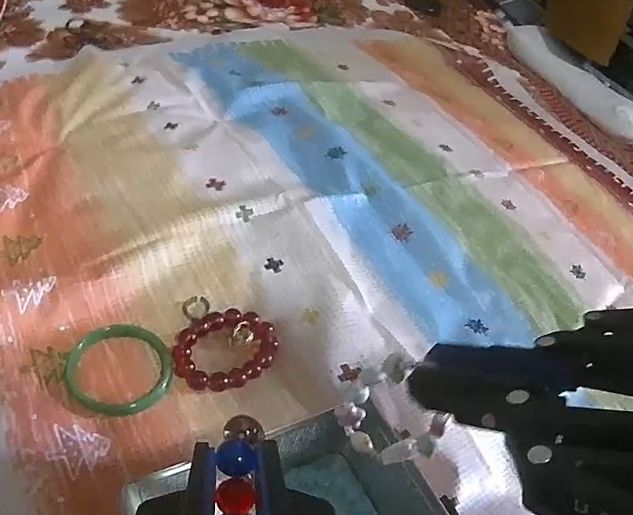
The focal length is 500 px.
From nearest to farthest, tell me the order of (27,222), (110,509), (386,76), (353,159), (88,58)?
(110,509), (27,222), (353,159), (88,58), (386,76)

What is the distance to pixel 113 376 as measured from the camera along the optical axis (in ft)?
0.989

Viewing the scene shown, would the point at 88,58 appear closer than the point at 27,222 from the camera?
No

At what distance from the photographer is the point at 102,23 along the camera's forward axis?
0.705m

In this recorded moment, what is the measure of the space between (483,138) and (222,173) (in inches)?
16.09

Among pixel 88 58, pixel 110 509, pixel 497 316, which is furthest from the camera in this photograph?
pixel 88 58

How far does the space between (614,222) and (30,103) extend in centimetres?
78.1

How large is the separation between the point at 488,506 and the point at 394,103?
55.5cm

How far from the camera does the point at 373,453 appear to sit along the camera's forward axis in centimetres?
25.9

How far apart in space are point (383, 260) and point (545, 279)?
0.187m

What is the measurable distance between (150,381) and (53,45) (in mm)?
607

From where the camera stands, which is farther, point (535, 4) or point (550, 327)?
point (535, 4)

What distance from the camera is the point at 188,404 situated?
0.989ft

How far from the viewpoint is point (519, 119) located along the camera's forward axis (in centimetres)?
80.1

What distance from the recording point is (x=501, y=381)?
15.3 centimetres

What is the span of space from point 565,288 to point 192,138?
1.375 ft

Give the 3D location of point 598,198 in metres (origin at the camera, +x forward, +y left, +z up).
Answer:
(0.665, -0.427, 0.103)

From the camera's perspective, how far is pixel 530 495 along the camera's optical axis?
0.360 feet

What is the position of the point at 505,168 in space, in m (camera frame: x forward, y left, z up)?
(0.638, -0.258, 0.126)

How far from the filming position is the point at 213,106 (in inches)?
22.30

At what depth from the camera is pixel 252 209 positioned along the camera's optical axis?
434 mm

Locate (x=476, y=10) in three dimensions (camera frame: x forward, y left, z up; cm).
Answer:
(107.3, -40.6, 60.7)

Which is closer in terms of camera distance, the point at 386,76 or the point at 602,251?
the point at 602,251
